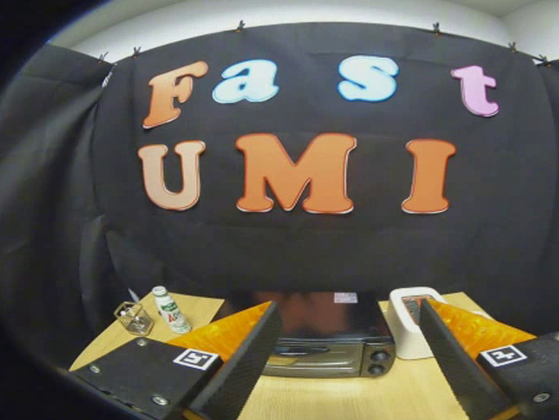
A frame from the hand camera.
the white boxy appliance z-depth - 50.0 centimetres
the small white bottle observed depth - 67.6 centimetres
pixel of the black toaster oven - (326, 337)
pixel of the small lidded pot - not in this picture
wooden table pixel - (352, 407)
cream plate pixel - not found
